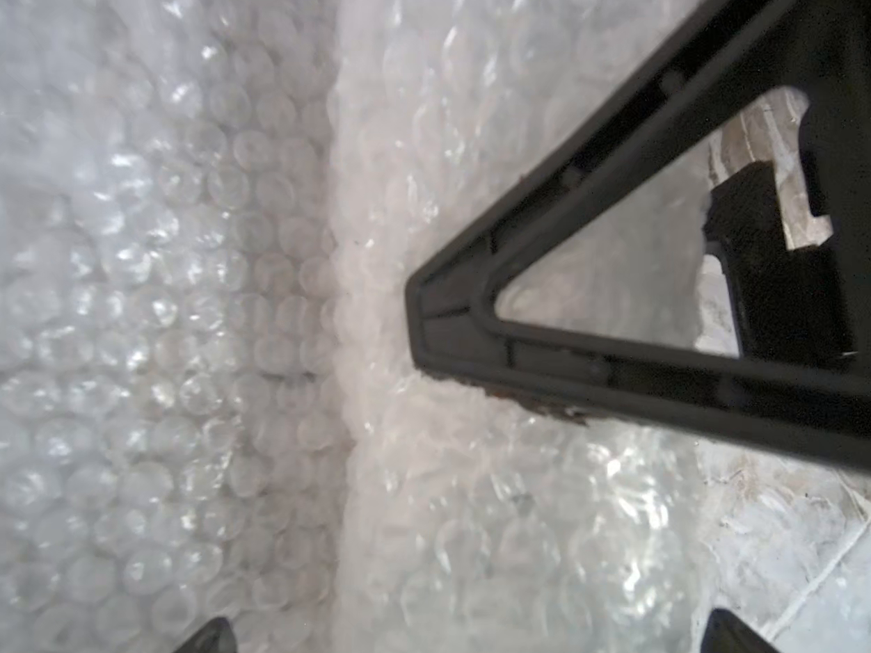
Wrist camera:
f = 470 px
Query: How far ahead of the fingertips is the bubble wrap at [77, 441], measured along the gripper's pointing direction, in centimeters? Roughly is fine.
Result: 3 cm
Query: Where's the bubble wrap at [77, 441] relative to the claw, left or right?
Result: left
